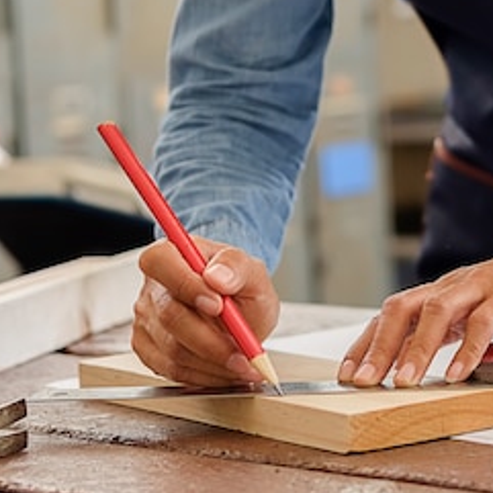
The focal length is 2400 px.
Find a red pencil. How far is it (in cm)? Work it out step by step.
Pixel: (185, 246)
Opposite edges: (103, 123), (279, 391)
Span in pixels = sqrt((279 - 103)**2 + (391 - 123)**2) = 321 px
Actual span ~ 20.3 cm
Distance = focal length * actual span / span in pixels = 2400 * 20.3 / 321 = 151.8 cm
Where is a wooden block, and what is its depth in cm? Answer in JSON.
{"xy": [318, 410], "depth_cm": 140.4}
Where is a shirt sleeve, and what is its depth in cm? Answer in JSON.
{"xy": [250, 7], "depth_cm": 186.0}
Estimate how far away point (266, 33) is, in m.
1.869
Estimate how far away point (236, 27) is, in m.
1.859
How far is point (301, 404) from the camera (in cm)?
141.8
